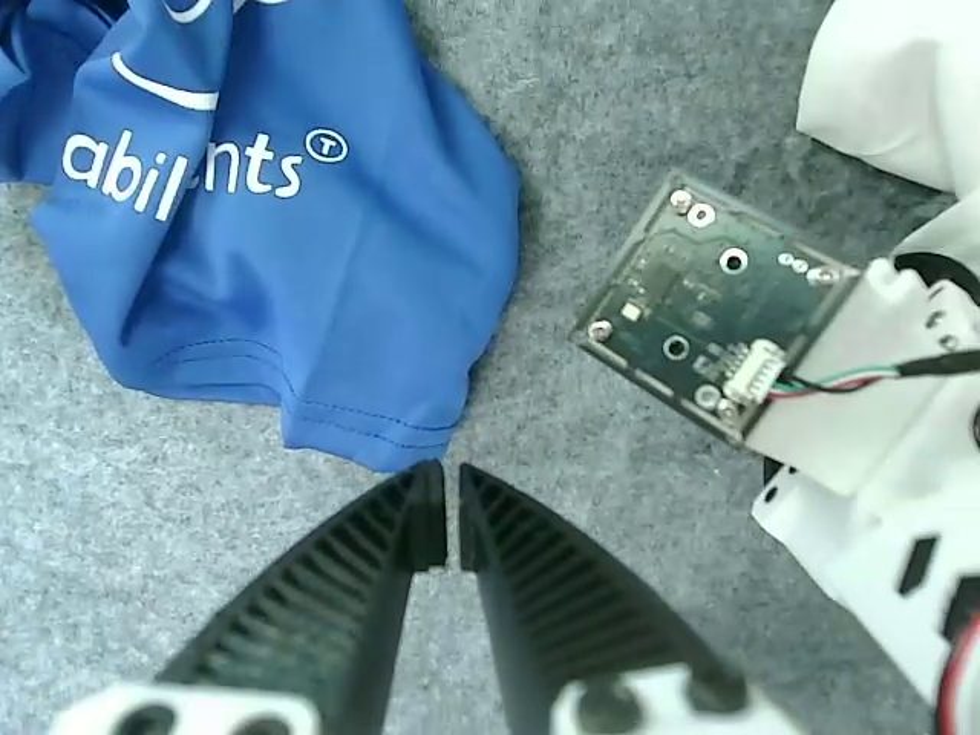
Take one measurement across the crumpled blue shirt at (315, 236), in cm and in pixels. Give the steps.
True size ≈ 13.8 cm
Edge pixels: (40, 236), (518, 236)
Apparent size = 518 - 40 = 478 px
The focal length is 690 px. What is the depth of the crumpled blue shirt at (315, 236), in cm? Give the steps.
Depth = focal length × true size / apparent size = 690 × 13.8 / 478 = 19.9 cm
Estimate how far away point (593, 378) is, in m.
0.238
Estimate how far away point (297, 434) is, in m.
0.214
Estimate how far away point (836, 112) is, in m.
0.200
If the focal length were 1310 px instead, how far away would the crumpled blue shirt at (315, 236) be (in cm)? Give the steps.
Depth = focal length × true size / apparent size = 1310 × 13.8 / 478 = 37.8 cm
